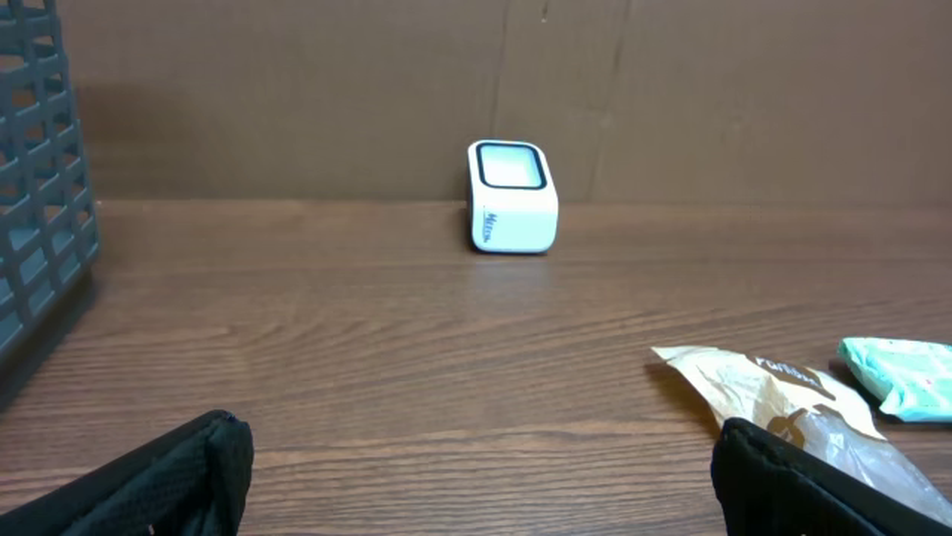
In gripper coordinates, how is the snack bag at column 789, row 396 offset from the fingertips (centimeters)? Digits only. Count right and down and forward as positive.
[19.1, 12.6, 15.8]
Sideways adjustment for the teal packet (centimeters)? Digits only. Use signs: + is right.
31.7
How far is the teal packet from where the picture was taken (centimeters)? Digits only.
35.8
